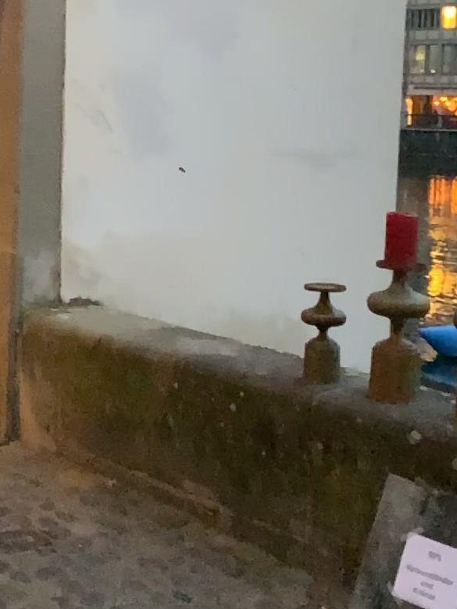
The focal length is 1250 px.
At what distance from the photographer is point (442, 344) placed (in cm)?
372

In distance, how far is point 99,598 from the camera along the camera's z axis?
3.71 m

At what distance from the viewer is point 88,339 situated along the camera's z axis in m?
4.81

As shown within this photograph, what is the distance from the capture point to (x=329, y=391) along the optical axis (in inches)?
155

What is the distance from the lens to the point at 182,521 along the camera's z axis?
14.4 feet

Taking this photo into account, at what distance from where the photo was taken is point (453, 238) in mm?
3659

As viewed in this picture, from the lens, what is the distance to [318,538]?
3975mm
